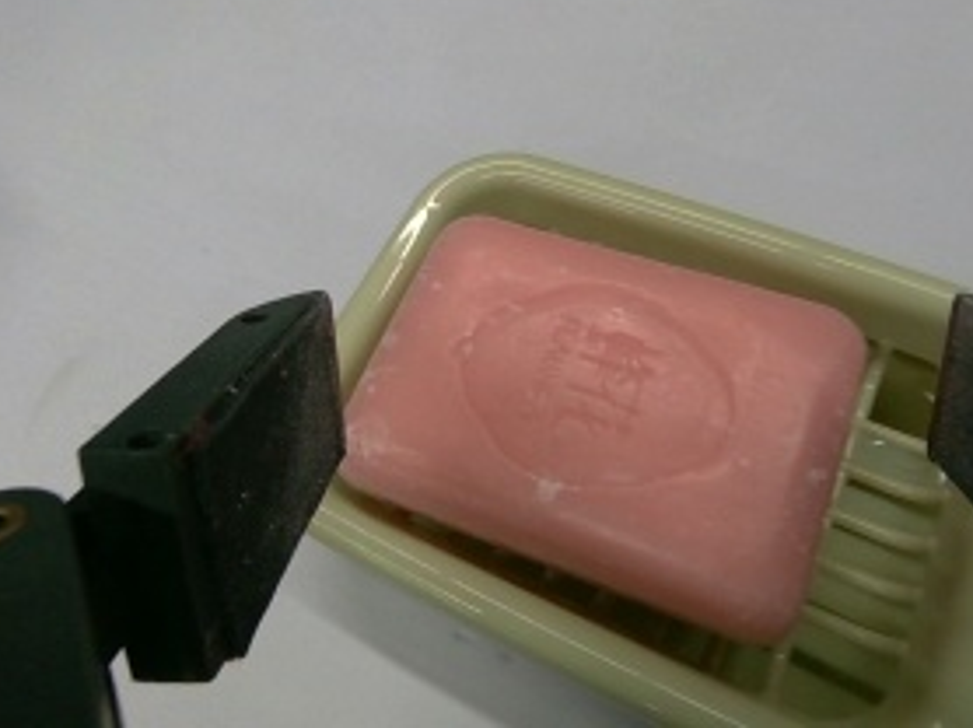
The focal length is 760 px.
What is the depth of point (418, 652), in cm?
14.4
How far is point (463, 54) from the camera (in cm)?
21.9
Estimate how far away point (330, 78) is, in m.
0.22
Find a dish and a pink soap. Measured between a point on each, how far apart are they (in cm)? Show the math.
Dish: pixel (915, 586), depth ≈ 11.9 cm
Pink soap: pixel (603, 414), depth ≈ 11.5 cm
Offset in the image plane ≈ 5.7 cm
Depth offset = 11.9 - 11.5 = 0.4 cm
Straight-line distance = sqrt(offset in the image plane^2 + depth offset^2) = sqrt(5.7^2 + 0.4^2) = 5.7 cm
